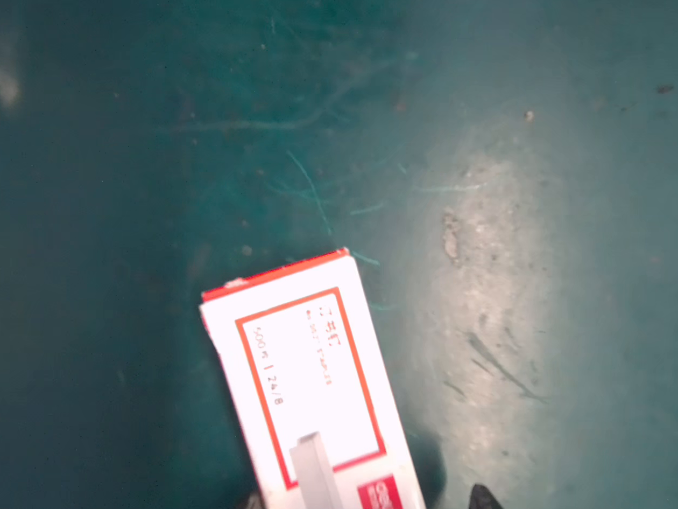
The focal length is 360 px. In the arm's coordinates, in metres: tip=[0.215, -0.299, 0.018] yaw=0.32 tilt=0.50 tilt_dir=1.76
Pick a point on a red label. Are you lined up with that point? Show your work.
Red label: at (380, 496)
Going straight down, the gripper lands at: (362, 496)
Gap right in the picture ≈ 0.004 m
Gap up in the picture ≈ 0.003 m
Picture right, in the arm's axes = (cos(yaw), sin(yaw)) = (cos(0.32), sin(0.32)) = (0.949, 0.315)
Picture up, in the arm's axes = (-sin(yaw), cos(yaw)) = (-0.315, 0.949)
Move = gap right * picture right + gap up * picture up = 0.004 * (0.949, 0.315) + 0.003 * (-0.315, 0.949) = (0.003, 0.004) m
Target = tip + move = (0.215, -0.299) + (0.003, 0.004) = (0.218, -0.295) m
Length of the move = sqrt(0.003^2 + 0.004^2) = 0.005 m
Lined up (within 0.02 m)? 0.005 < 0.02, so yes
